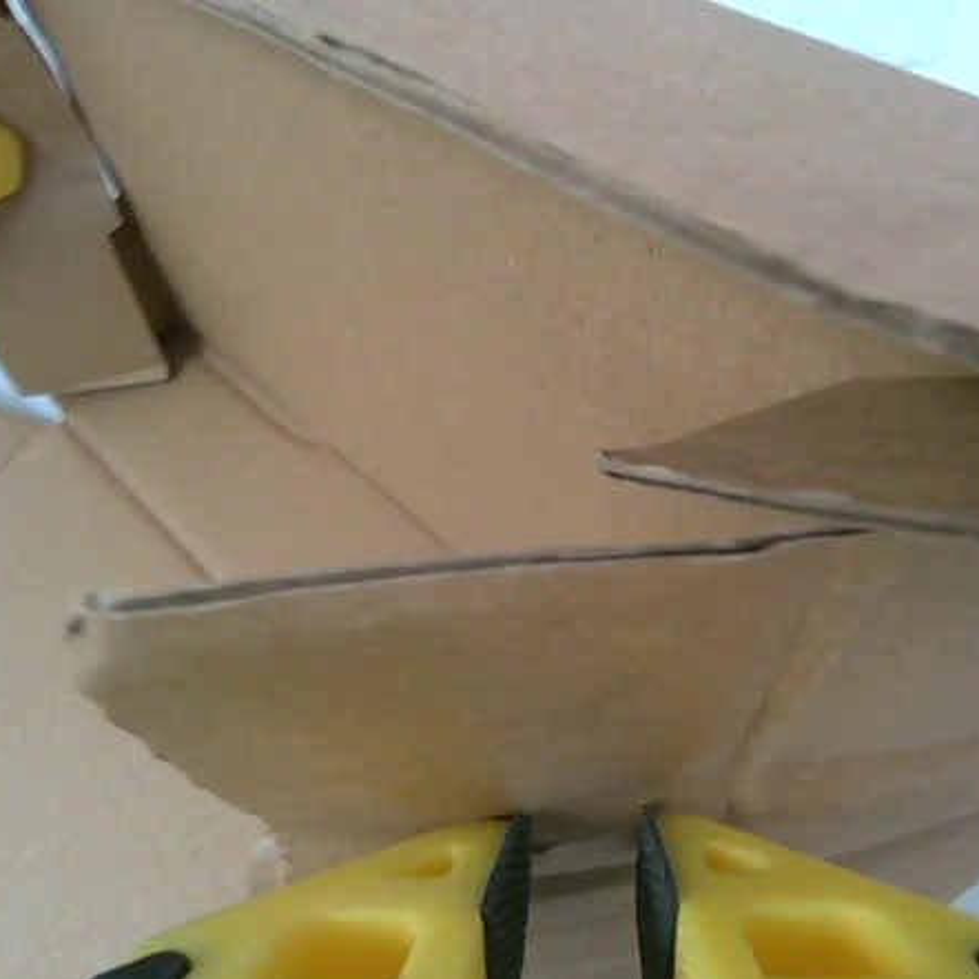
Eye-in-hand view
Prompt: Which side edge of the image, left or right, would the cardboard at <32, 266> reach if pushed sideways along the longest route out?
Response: right

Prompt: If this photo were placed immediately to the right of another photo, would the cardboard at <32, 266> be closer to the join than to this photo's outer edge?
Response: yes

